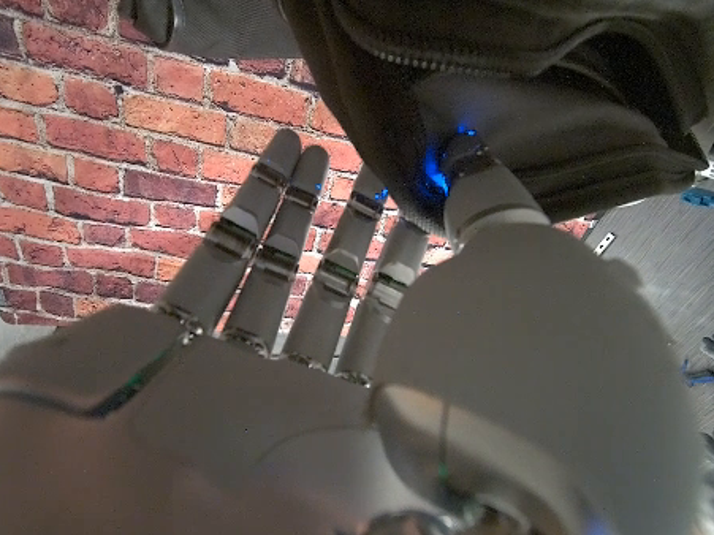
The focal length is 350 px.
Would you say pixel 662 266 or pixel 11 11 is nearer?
pixel 11 11

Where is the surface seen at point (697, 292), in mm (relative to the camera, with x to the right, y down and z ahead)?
(1504, 105, 1683)

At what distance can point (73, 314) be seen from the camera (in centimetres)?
86.5

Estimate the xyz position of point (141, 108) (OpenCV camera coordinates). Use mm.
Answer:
(-413, -280, 649)

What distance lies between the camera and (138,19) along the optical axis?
0.27 metres

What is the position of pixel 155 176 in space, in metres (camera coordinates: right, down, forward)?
(-0.428, -0.178, 0.720)

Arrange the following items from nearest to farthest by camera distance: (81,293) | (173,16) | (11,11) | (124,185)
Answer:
(173,16)
(11,11)
(124,185)
(81,293)

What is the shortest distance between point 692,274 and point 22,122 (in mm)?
2398

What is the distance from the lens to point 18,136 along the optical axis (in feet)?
2.08

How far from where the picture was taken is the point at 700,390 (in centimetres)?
167.2

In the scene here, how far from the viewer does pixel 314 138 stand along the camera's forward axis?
0.74 meters

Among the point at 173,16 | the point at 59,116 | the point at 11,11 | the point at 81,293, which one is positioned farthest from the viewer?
the point at 81,293

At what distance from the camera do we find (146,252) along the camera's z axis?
2.650 ft

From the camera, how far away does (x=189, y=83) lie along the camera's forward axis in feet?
2.12

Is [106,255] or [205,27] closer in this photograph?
[205,27]

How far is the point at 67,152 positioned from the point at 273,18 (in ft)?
1.96

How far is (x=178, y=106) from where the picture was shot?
0.66 metres

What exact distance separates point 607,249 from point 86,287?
7.743 feet

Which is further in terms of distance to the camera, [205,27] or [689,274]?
[689,274]

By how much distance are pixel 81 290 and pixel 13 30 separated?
0.52 m

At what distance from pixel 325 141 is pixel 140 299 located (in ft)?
1.99

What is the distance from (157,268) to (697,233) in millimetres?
2168

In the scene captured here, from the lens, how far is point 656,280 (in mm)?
1821
